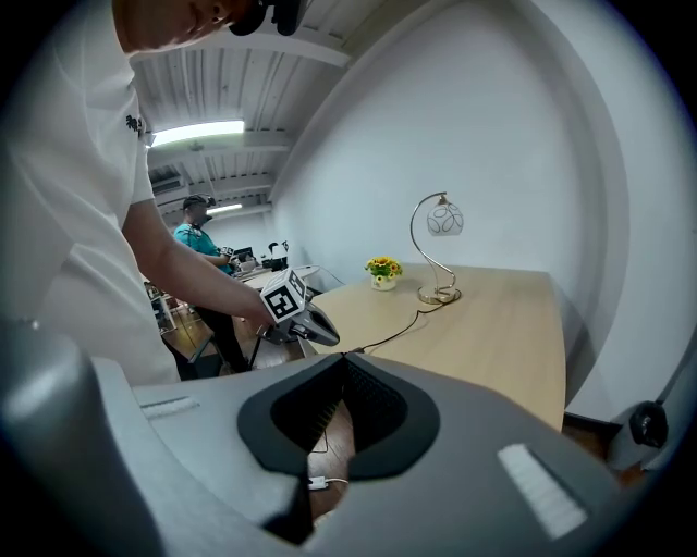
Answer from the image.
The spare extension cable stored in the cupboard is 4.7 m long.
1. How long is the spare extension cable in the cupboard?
The spare extension cable is 4.7 m long.
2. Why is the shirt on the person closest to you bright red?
It's white, not red.
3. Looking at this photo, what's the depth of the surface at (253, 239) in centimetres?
about 454 cm
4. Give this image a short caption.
Handheld grippers at a wooden table
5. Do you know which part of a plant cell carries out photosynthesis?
The chloroplast
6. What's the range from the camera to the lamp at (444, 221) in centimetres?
about 48 cm
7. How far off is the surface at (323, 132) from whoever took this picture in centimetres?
about 152 cm
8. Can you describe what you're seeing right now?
I see a room where a person in a white shirt holds a gripper with a black-and-white marker beside a light wooden table, with other equipment and another person in the background.
